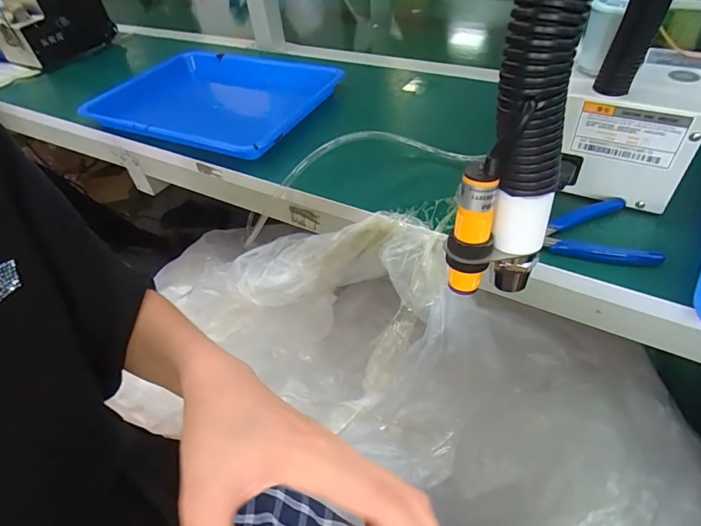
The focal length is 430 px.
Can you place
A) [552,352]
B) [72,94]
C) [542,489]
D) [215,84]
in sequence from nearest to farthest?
[552,352] → [542,489] → [215,84] → [72,94]

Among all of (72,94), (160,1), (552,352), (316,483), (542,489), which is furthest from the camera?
(160,1)

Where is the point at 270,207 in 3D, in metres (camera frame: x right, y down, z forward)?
(-0.101, -0.070, 0.541)

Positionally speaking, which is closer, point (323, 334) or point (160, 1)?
point (323, 334)

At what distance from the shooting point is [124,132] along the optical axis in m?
0.616

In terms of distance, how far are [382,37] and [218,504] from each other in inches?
49.64

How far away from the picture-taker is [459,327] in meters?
0.435

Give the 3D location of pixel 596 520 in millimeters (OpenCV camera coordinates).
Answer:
(329, 343, 575)

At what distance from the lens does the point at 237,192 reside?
555 millimetres

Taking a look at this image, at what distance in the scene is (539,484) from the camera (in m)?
0.567

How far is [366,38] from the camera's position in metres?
1.253

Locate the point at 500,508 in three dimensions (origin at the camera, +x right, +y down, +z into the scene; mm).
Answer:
(197, 323, 566)

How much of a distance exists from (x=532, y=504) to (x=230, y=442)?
0.533 metres

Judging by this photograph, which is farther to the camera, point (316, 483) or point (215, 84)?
point (215, 84)

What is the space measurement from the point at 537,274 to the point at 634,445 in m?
0.388

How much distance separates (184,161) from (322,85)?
231 mm

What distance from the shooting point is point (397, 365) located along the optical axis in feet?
1.512

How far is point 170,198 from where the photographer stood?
1421mm

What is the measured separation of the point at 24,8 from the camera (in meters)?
0.813

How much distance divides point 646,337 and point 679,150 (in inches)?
6.43

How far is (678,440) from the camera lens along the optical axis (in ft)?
2.103

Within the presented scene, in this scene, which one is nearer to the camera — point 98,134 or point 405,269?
point 405,269

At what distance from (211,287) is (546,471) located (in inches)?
19.60
